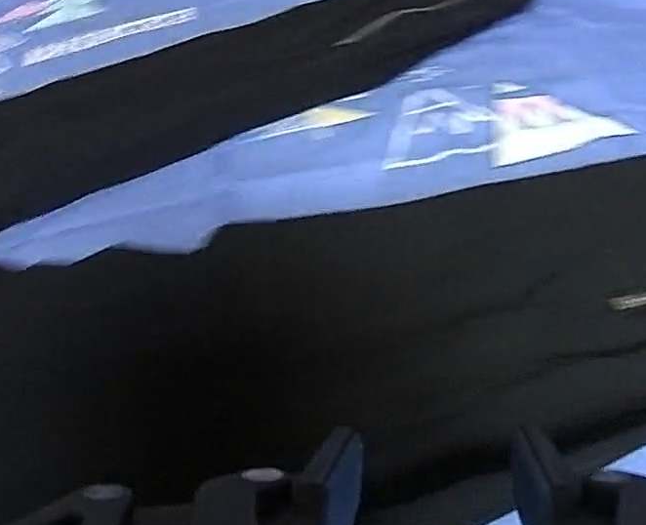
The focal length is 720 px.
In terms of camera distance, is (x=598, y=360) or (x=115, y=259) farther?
(x=115, y=259)

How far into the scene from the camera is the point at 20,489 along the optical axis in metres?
0.275

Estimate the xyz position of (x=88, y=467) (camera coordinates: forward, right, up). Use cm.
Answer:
(28.1, -9.8, -8.2)

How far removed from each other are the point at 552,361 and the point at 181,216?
0.242 m

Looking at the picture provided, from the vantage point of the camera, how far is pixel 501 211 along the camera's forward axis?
1.221ft

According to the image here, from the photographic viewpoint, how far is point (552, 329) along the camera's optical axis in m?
0.302

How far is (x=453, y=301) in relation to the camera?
328mm

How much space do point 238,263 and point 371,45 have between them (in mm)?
276

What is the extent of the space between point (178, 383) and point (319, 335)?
0.066 m

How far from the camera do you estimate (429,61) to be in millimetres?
553

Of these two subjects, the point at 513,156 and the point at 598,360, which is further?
the point at 513,156

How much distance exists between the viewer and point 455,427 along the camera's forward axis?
0.890ft

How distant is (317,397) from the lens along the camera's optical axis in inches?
11.62

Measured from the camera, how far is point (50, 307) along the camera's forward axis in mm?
357

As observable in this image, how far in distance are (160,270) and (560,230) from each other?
0.672 feet

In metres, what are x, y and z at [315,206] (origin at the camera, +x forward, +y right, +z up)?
(0.421, -0.004, 0.032)

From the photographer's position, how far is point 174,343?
0.330 metres

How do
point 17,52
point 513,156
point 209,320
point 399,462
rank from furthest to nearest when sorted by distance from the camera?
point 17,52 → point 513,156 → point 209,320 → point 399,462

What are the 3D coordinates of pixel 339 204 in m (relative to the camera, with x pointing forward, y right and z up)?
(0.421, 0.009, 0.033)

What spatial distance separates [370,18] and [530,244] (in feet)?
1.088

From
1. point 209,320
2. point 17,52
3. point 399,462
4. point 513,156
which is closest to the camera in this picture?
point 399,462

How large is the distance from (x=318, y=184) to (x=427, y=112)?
0.350 ft

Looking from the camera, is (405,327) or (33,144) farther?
(33,144)
